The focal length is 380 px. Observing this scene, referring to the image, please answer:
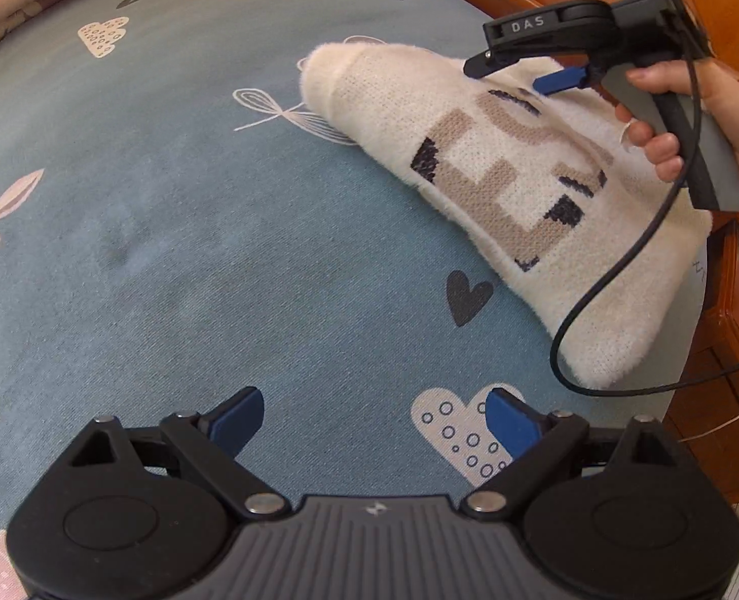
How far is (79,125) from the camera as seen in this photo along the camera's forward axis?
0.239 m

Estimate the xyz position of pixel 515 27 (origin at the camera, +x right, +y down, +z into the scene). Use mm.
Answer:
(93, -175, 182)

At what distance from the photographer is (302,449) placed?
196 mm

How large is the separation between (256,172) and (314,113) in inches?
3.19

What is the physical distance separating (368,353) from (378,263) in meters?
0.061

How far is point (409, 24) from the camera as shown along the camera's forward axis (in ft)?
1.281

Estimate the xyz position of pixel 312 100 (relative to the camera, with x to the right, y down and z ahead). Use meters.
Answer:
(-0.043, -0.150, 0.253)

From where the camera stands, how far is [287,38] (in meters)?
0.331

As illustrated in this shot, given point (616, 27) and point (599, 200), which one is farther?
point (599, 200)

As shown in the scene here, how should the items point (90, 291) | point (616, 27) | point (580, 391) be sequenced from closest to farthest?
point (616, 27), point (90, 291), point (580, 391)

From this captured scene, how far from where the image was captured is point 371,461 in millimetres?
200

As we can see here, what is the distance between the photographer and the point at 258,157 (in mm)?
261

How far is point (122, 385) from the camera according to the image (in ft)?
0.605

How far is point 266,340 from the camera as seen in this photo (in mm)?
214

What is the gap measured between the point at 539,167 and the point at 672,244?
5.55 inches

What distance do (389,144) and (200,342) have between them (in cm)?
17.2

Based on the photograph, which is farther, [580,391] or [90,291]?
[580,391]

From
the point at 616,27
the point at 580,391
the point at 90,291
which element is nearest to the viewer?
the point at 616,27

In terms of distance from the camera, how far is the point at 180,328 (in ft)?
0.672

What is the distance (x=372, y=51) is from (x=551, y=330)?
233 millimetres

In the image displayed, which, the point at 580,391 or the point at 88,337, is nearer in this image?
the point at 88,337

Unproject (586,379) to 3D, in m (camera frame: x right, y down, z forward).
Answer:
(0.144, 0.053, 0.217)

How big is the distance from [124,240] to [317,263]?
136mm
